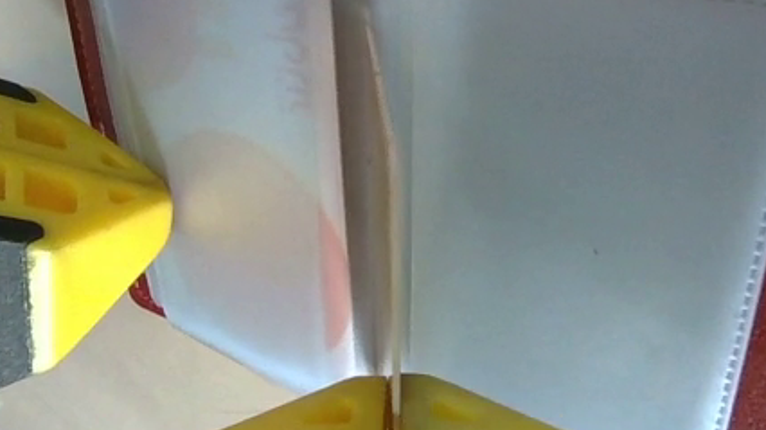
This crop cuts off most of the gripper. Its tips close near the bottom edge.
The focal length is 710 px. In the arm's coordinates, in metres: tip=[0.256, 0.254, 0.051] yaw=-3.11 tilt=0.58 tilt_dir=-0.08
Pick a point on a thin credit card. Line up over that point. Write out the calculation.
Thin credit card: pixel (391, 179)
Spot straight below the gripper: (497, 296)
Offset right in the image ~ -0.023 m
Offset up in the image ~ 0.015 m
Image right, in the arm's axes = (cos(yaw), sin(yaw)) = (cos(-3.11), sin(-3.11)) = (-1.000, -0.032)
Image up, in the arm's axes = (-sin(yaw), cos(yaw)) = (0.032, -1.000)
Move = offset right * image right + offset up * image up = -0.023 * (-1.000, -0.032) + 0.015 * (0.032, -1.000) = (0.023, -0.014) m
Target = tip + move = (0.256, 0.254) + (0.023, -0.014) = (0.279, 0.240) m
Distance to move = sqrt(0.023**2 + (-0.014)**2) = 0.027 m
Lined up before the move (within 0.02 m)? 0.027 >= 0.02, so no
